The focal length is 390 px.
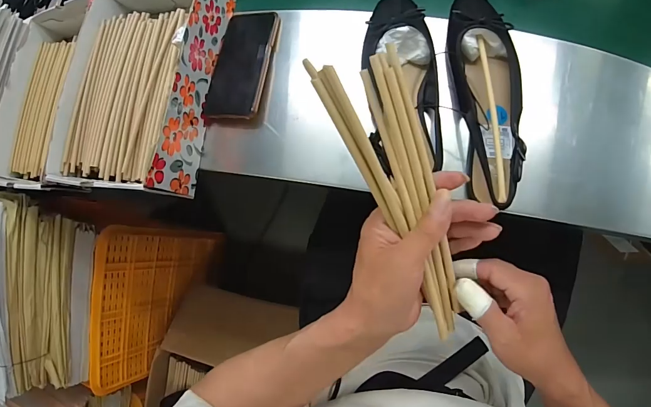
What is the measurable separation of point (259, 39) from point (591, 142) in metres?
1.455

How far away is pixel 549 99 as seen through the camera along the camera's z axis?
1335 mm

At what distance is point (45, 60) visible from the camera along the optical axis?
0.548m

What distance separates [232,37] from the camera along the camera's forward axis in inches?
19.89

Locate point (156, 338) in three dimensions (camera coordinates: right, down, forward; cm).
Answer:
(-46.9, 37.5, 95.4)

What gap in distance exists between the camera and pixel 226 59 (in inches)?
19.39

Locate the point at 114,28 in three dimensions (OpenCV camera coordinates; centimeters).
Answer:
(-31.6, -26.6, 47.5)

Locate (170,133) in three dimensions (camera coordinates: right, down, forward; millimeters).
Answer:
(-177, -80, 411)

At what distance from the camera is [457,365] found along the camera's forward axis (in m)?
0.413

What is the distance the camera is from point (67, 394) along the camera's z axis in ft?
2.288

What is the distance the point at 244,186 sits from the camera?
124.9 cm

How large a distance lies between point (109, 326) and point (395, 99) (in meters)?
0.818

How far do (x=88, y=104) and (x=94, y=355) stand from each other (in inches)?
22.69

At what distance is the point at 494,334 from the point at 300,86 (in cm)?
138.6

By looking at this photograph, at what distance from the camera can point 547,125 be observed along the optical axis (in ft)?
4.319

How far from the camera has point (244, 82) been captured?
0.466m

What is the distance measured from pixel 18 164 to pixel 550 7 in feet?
3.049
